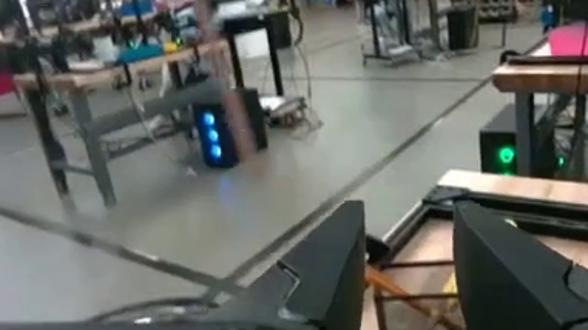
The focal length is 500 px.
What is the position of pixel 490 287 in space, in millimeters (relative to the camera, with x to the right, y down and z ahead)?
(32, 20, 79)

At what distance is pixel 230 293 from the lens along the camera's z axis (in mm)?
2322

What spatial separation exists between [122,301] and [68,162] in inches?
71.66

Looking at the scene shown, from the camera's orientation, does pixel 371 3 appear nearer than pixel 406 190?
No

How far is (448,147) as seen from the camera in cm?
334.5

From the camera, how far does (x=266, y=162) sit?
12.487ft

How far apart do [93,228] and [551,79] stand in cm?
272.9

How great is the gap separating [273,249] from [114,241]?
99.7 centimetres

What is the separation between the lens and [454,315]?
46.1 cm

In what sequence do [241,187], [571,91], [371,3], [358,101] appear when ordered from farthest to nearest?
[371,3], [358,101], [241,187], [571,91]

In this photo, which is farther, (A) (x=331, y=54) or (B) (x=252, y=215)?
(A) (x=331, y=54)

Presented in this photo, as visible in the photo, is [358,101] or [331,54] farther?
[331,54]

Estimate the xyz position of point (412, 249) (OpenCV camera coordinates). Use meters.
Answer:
(0.170, 0.119, 0.699)

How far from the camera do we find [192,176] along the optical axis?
3791 millimetres

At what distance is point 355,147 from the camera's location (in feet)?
12.250

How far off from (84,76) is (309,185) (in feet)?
5.117

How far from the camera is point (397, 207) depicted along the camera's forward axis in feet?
8.908

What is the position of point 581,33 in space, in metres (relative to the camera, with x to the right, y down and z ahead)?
(1.104, -0.508, 1.754)

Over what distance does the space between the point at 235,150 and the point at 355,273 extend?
3.784 m

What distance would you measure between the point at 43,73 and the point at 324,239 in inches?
152.32

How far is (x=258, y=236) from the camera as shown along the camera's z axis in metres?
2.735

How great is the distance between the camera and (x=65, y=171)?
3.918 meters

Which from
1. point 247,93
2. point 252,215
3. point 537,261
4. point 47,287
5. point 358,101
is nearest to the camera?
point 537,261
